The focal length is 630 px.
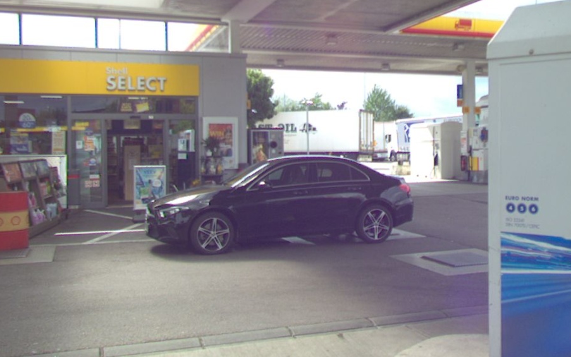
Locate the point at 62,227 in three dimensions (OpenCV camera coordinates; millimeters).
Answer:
(-4546, 950, 13386)

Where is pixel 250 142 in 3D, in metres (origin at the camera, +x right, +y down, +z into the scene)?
(-0.96, -0.97, 17.46)

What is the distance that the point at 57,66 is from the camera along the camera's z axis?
15906 millimetres

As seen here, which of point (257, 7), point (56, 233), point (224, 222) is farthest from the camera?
point (257, 7)

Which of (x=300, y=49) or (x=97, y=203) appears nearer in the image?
(x=97, y=203)

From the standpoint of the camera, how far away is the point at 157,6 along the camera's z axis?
52.5 ft

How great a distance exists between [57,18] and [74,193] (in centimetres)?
448

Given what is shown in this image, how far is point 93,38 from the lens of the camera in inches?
654

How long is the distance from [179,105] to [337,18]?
5.98 meters

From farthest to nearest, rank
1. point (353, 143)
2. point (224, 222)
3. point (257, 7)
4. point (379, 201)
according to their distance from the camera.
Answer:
point (353, 143), point (257, 7), point (379, 201), point (224, 222)

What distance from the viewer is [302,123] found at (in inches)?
1790

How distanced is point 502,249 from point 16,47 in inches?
487

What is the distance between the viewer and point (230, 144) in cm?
1720

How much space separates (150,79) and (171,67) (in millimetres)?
621

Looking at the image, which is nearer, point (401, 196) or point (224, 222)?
point (224, 222)

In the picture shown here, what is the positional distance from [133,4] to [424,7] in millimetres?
7482

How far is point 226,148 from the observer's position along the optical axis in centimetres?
1719

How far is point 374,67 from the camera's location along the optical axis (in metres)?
28.5

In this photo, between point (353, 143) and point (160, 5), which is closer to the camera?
point (160, 5)

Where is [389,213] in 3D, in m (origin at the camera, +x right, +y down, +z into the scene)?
(1.75, 0.56, 10.47)

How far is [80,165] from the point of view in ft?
54.8

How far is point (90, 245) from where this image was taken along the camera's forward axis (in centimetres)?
1096

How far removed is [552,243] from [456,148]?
17541 millimetres
